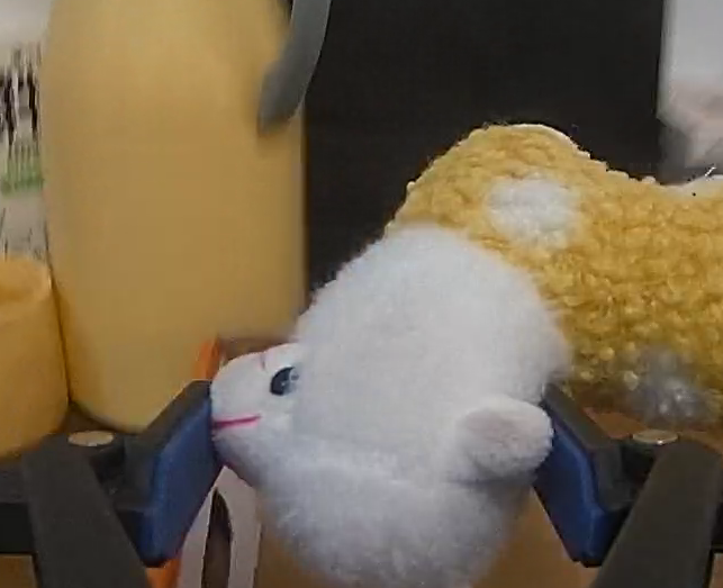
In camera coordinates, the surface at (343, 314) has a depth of 140 millimeters.
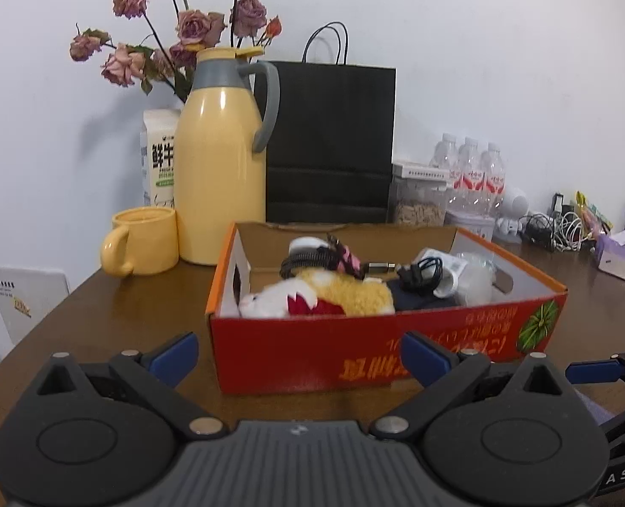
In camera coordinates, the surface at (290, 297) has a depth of 235 millimeters.
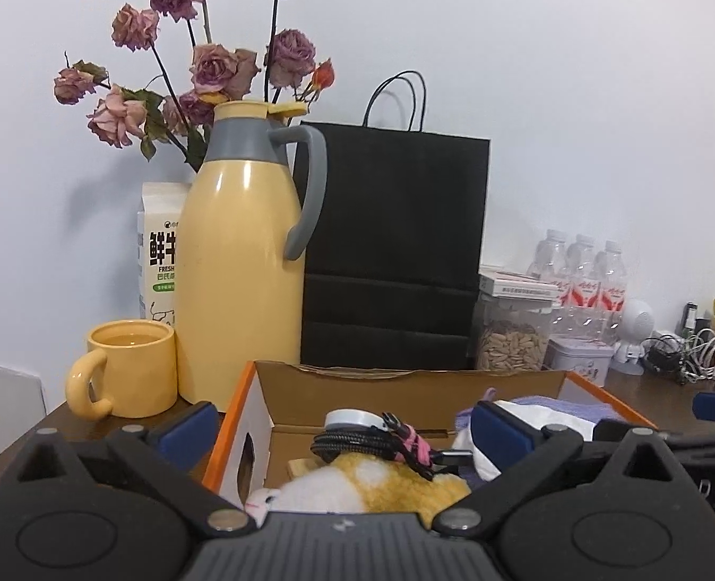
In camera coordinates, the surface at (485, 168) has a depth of 478 millimeters.
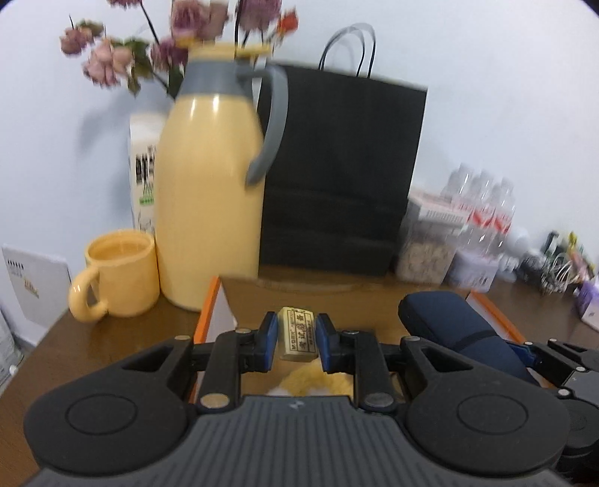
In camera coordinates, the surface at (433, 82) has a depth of 436 millimeters.
